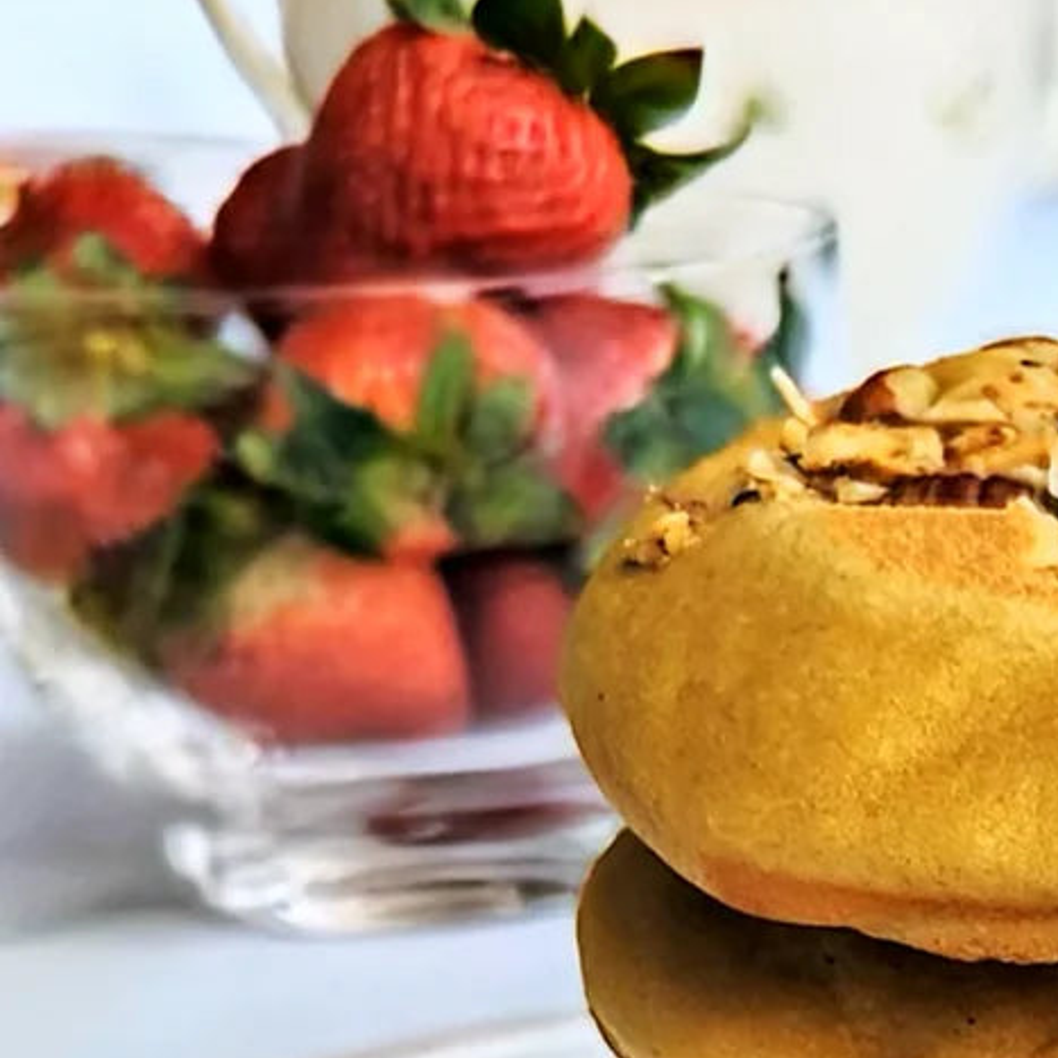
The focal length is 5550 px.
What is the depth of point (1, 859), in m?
0.497
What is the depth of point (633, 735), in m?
0.327
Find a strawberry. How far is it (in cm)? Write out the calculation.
Location: (488, 128)
Opposite edges: (306, 148), (741, 134)
Apparent size = √((741 - 306)² + (148 - 134)²) = 435 px
Actual size ≈ 3.6 cm
Depth = focal length · actual size / apparent size = 5550 · 3.6 / 435 = 45.9 cm
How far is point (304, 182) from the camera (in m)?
0.464
